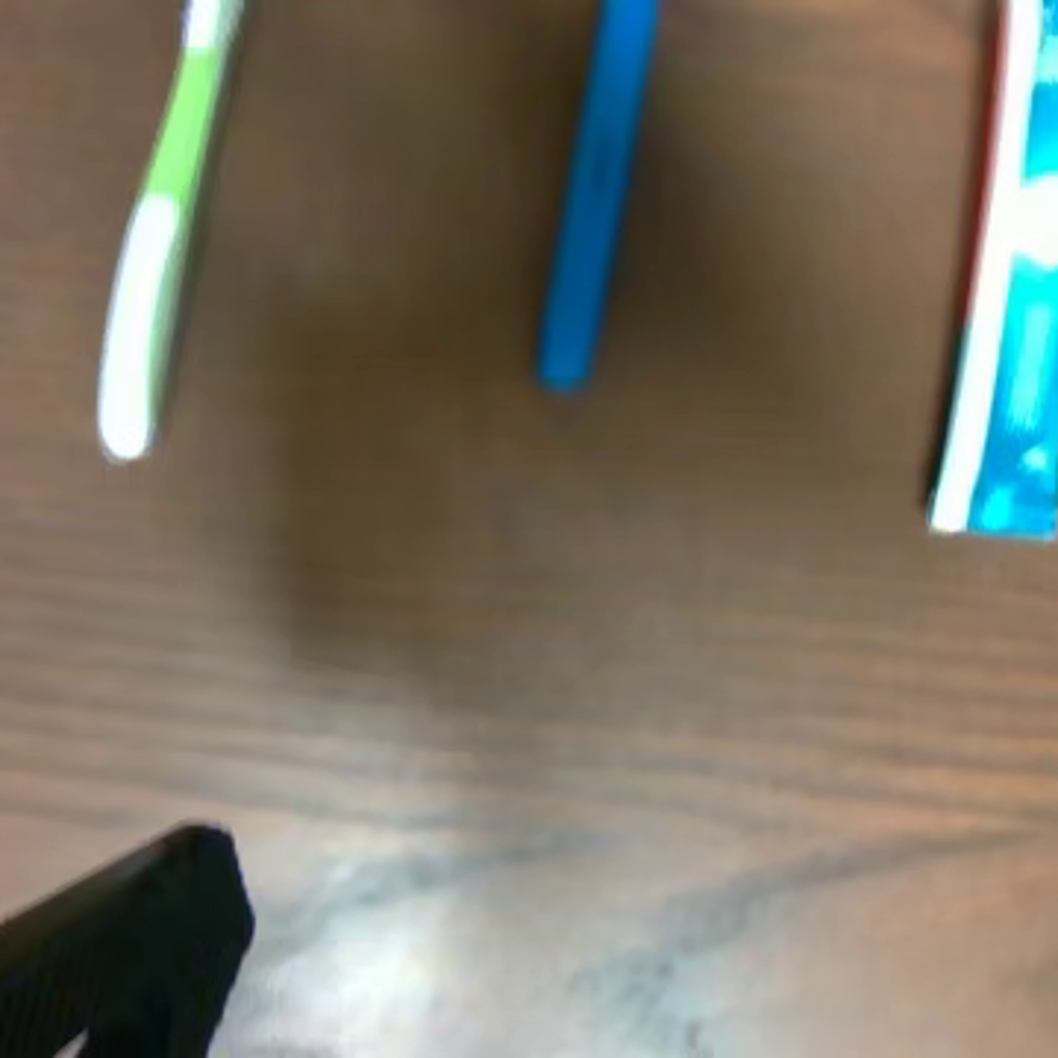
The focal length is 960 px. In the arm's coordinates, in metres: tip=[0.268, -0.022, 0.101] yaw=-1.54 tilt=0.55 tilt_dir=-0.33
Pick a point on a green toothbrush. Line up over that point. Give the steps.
Green toothbrush: at (142, 318)
Going straight down, the gripper lands at: (560, 716)
Error right in the picture ≈ -0.082 m
Error up in the picture ≈ 0.078 m
Picture right, in the arm's axes = (cos(yaw), sin(yaw)) = (cos(-1.54), sin(-1.54)) = (0.031, -1.000)
Picture up, in the arm's axes = (-sin(yaw), cos(yaw)) = (1.000, 0.031)
Move = error right × picture right + error up × picture up = -0.082 × (0.031, -1.000) + 0.078 × (1.000, 0.031) = (0.075, 0.084) m
Goal = tip + move = (0.268, -0.022) + (0.075, 0.084) = (0.343, 0.062) m
Length of the move = √(0.075² + 0.084²) = 0.113 m
Lined up already (within 0.02 m)? 0.113 ≥ 0.02, so no
